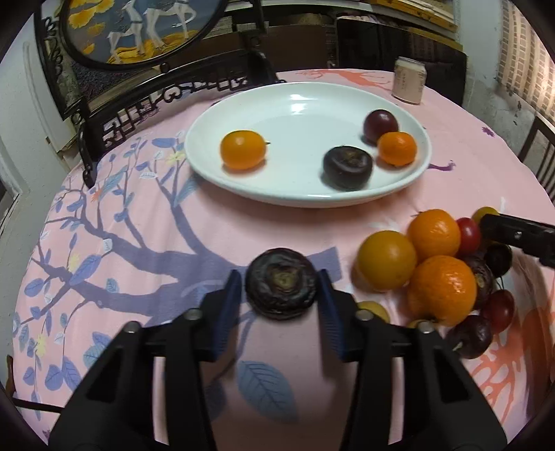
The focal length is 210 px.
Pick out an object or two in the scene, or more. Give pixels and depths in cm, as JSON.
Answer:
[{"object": "yellow-orange fruit", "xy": [387, 260], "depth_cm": 10.0}, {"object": "white plate", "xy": [278, 104], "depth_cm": 27.4}, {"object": "dark red plum", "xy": [381, 126], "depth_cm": 18.1}, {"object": "table", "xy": [243, 229], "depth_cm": 15.5}, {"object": "small mandarin", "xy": [396, 148], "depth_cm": 15.4}, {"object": "dark wrinkled fruit", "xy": [281, 283], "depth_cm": 10.9}]

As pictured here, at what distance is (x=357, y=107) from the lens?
0.832 ft

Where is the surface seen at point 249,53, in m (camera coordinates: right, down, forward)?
(-0.054, -0.320, 0.316)

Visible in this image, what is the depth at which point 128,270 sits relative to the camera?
0.460 ft

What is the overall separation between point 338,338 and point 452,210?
0.17 metres

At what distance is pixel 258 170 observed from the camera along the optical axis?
0.19m

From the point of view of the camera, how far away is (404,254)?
100 mm

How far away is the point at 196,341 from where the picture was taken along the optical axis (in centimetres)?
6.6

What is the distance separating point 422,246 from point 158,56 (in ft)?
1.39

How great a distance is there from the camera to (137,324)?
0.07 metres

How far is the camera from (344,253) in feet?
0.45

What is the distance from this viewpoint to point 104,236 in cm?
16.7

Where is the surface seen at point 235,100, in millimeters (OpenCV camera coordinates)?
(-58, -165, 258)

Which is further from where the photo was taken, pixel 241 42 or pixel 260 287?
pixel 241 42

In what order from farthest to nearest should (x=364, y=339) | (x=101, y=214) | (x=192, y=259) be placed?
(x=101, y=214)
(x=192, y=259)
(x=364, y=339)

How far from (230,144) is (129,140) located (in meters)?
0.27

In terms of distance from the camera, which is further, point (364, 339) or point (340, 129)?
point (340, 129)

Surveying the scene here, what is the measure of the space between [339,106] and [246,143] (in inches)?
7.01
